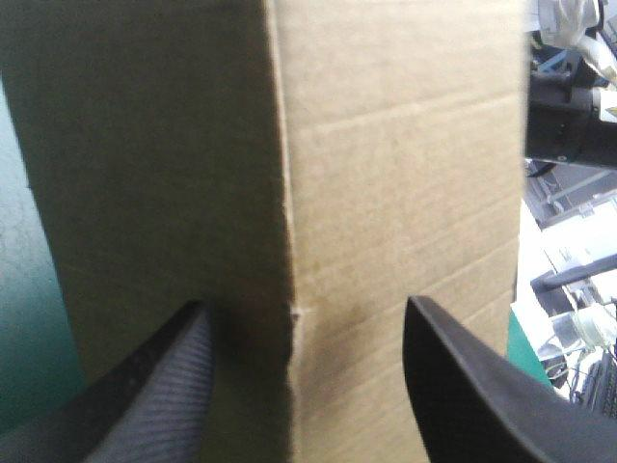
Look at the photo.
[request] How far away from the viewer does the surface at x=268, y=302 sit? Report lengths in centimeters.
[reply] 11.0 cm.
[request] Can you tell me whether the surface at x=462, y=428 or the surface at x=60, y=132 is closer to the camera?
[reply] The surface at x=462, y=428.
[request] does the surface at x=428, y=220 sit further than 6 cm away from the lens
[reply] Yes.
[request] closer to camera: the surface at x=327, y=230 or the surface at x=174, y=367?
[reply] The surface at x=174, y=367.
[request] What distance separates the surface at x=384, y=68 from the camera? Report lengths in centimeters.
[reply] 11.7 cm.
